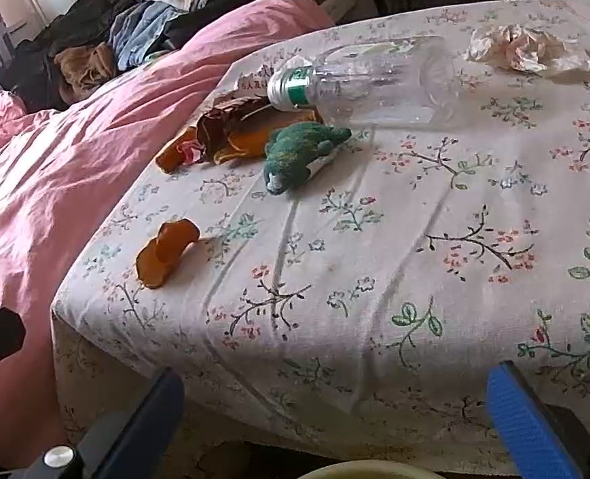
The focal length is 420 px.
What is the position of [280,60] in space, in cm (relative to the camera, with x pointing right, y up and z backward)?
(-2.4, 24.1, -52.6)

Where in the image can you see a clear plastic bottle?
(369,81)

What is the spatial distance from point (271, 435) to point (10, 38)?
1.786 m

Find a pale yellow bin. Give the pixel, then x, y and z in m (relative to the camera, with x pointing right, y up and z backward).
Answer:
(369,471), at (0.054, -0.175, -0.278)

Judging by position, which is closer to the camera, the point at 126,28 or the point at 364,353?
the point at 364,353

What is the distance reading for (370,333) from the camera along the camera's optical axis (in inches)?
6.73

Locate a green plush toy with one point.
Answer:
(301, 148)

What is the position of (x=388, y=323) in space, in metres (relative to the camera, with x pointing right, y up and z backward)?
(0.039, -0.035, -0.169)

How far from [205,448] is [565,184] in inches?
16.66

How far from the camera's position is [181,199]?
0.336m

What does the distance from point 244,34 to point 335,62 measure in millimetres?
428

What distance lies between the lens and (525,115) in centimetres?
23.8

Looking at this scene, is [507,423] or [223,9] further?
[223,9]

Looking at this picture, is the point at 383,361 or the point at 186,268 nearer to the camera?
the point at 383,361

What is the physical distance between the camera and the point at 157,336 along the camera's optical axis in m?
0.245

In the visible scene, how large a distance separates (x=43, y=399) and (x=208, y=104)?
0.381 metres

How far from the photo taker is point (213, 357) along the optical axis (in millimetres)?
231

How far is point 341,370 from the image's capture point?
18.8 cm

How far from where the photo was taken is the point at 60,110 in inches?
43.25

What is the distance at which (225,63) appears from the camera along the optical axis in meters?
0.576
